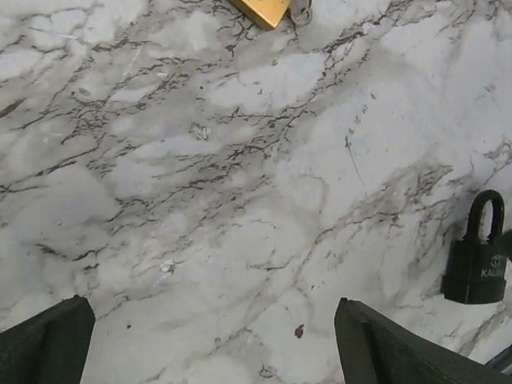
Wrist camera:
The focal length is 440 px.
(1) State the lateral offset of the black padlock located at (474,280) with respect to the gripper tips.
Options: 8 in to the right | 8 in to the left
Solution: 8 in to the right
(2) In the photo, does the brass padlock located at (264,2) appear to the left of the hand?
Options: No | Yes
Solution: No
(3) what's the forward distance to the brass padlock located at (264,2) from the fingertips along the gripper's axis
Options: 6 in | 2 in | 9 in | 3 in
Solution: 6 in
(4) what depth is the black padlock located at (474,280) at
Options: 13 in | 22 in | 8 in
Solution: 13 in
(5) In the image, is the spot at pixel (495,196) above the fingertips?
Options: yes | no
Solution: yes
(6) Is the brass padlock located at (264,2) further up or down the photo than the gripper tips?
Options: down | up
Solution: up
